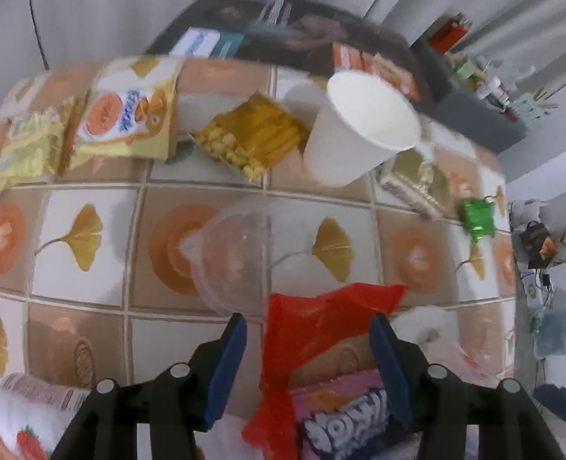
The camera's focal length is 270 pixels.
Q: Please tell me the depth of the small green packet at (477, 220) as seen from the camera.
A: 25.3 centimetres
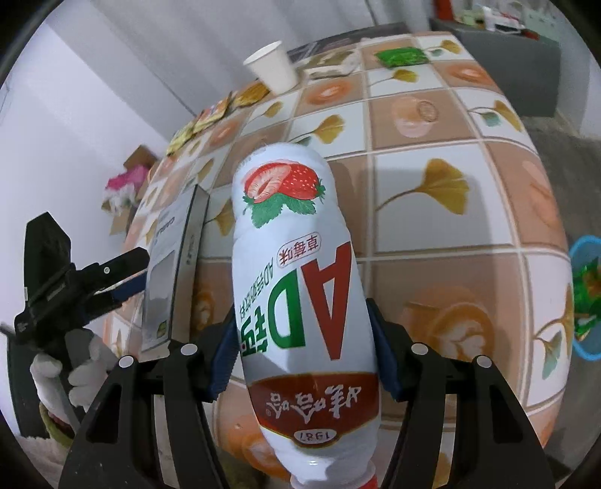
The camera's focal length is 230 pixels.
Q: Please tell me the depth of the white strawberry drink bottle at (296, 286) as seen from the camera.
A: 7.8 centimetres
